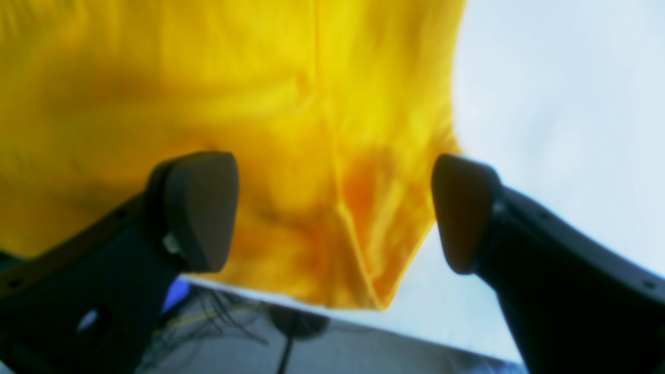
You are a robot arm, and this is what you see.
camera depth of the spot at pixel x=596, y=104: 13.9 centimetres
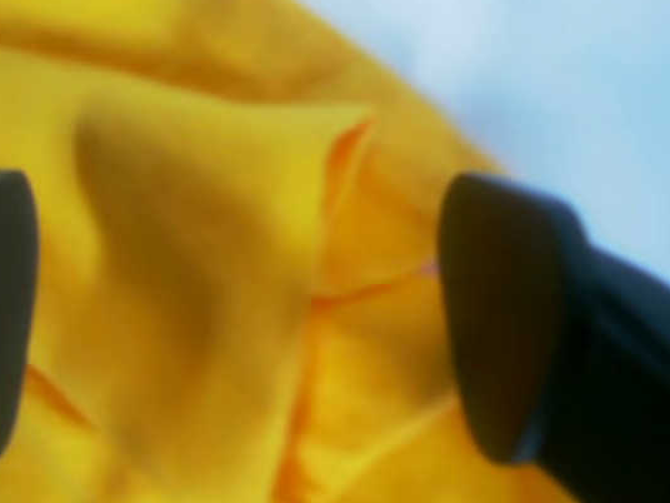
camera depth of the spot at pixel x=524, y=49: 15.6 centimetres
